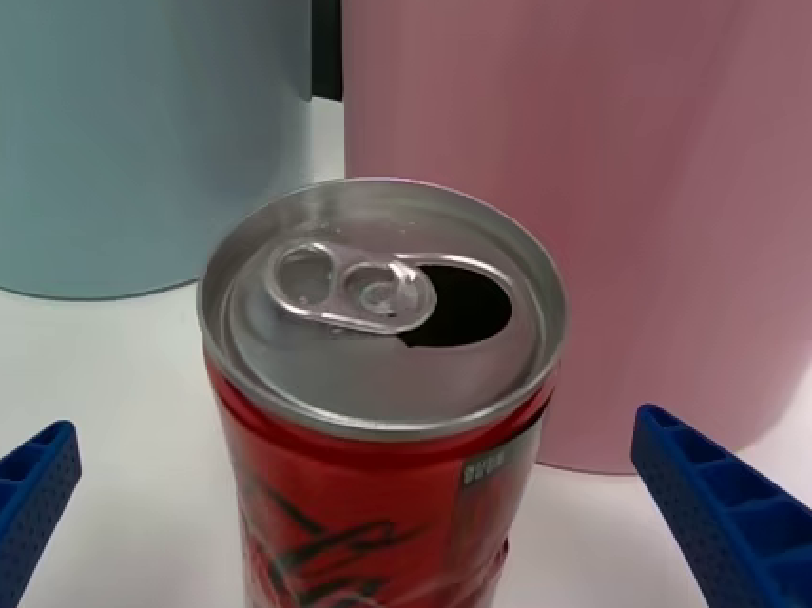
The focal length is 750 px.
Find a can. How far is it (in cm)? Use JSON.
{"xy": [383, 401], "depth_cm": 9.2}
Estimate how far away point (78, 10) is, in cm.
19.1
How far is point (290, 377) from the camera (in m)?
0.095
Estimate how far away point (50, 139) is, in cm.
21.2
